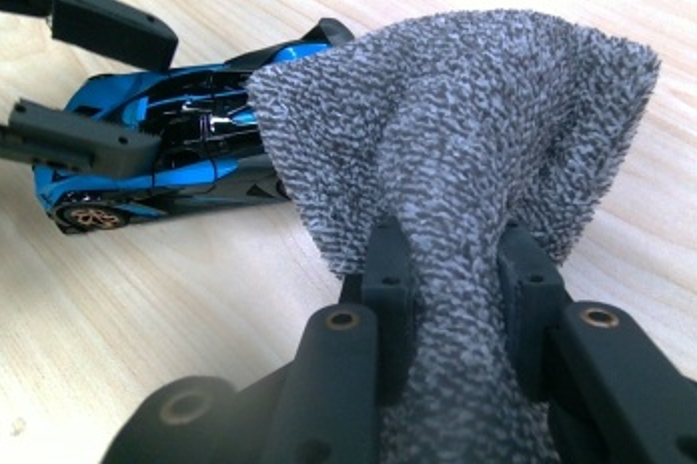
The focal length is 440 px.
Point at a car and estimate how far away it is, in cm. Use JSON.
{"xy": [181, 105], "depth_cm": 16.9}
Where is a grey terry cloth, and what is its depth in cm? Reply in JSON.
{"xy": [451, 125], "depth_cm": 8.4}
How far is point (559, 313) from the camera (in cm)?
6.9
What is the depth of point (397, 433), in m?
0.07
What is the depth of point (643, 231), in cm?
16.8
